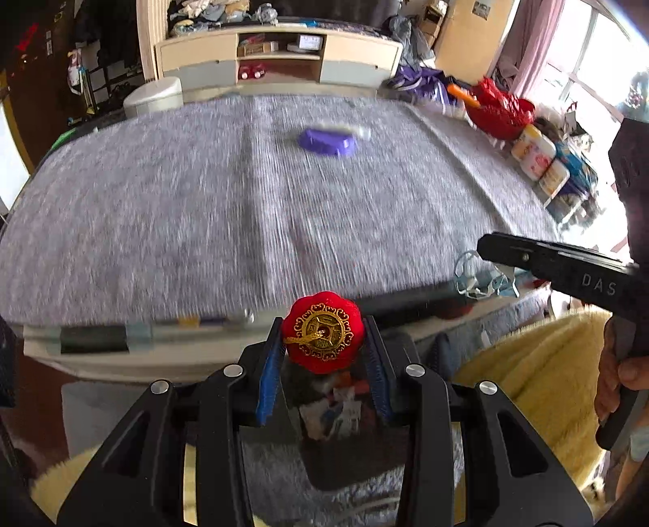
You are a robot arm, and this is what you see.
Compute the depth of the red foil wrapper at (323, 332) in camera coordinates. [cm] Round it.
10 centimeters or so.
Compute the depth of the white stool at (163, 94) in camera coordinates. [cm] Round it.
77 centimeters or so.
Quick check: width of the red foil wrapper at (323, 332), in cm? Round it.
roughly 3 centimeters
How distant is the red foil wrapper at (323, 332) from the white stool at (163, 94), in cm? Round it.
~127 centimeters
